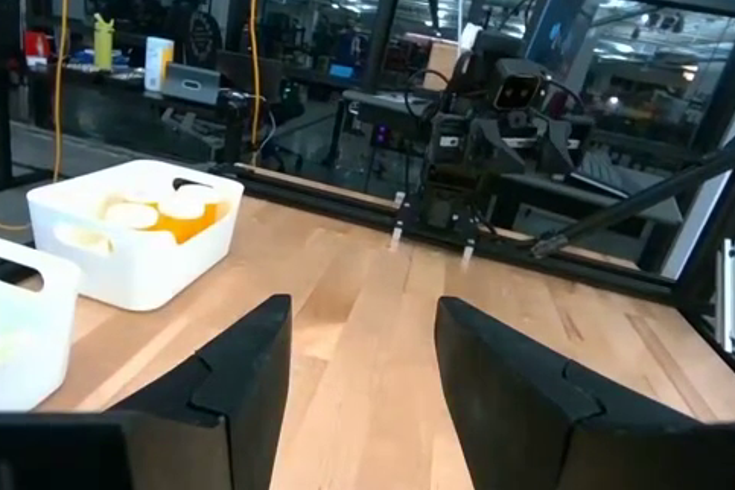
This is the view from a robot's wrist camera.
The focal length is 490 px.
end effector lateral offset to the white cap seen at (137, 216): 18.6cm left
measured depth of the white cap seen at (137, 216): 46.5cm
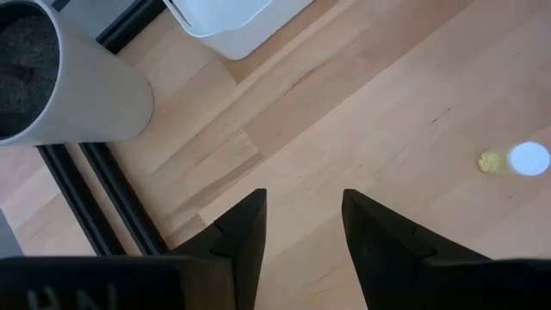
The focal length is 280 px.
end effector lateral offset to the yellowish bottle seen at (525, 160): 18.4cm right
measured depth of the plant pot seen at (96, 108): 26.9cm
